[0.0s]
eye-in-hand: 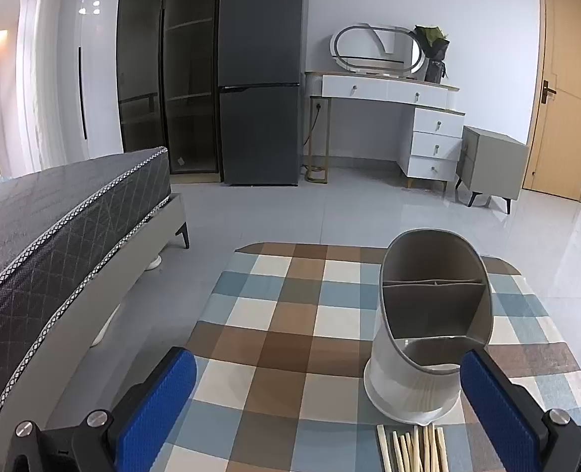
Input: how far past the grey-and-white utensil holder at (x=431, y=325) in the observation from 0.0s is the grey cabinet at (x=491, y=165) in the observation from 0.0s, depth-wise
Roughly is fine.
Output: around 1.3 m
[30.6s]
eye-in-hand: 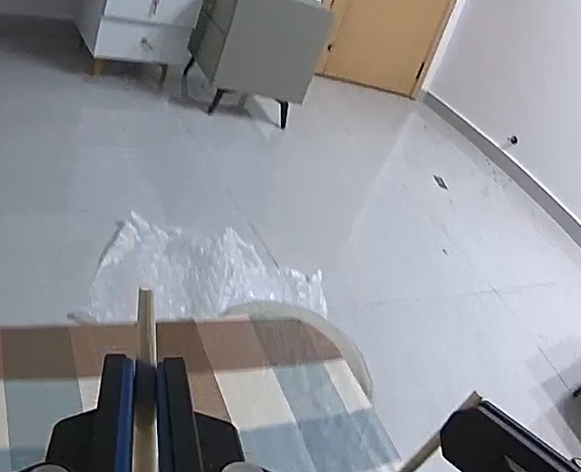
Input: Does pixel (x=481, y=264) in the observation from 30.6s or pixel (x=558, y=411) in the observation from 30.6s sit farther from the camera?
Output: pixel (x=481, y=264) in the observation from 30.6s
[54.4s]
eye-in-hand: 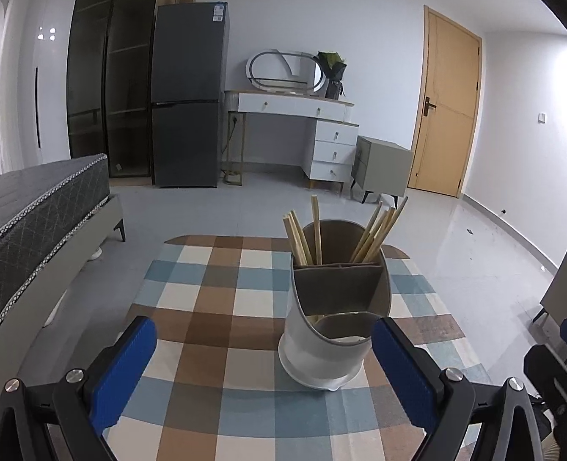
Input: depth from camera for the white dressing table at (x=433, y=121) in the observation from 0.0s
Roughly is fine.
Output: around 1.7 m
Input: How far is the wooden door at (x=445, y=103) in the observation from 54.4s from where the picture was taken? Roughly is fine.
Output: around 2.2 m
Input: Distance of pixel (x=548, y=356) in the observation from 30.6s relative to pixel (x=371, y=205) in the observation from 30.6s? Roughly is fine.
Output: around 0.7 m
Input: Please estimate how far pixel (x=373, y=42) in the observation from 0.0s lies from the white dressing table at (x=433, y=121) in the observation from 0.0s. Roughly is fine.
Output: around 0.8 m
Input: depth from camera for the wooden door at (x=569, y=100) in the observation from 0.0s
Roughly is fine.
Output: around 1.7 m
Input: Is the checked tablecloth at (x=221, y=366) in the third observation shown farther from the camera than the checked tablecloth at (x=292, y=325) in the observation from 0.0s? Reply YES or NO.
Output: NO
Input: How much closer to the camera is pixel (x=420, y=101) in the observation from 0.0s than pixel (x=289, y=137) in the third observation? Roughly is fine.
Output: 0.7 m
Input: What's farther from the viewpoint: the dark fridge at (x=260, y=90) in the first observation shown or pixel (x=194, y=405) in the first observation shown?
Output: the dark fridge at (x=260, y=90) in the first observation shown
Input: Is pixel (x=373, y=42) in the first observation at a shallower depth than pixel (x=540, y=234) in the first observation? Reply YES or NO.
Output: NO
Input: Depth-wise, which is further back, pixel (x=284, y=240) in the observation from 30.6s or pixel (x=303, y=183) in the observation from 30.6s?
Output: pixel (x=303, y=183) in the observation from 30.6s
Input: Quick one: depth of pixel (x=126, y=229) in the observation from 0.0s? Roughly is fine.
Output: around 0.9 m
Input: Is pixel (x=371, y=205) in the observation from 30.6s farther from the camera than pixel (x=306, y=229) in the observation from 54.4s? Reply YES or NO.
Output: YES
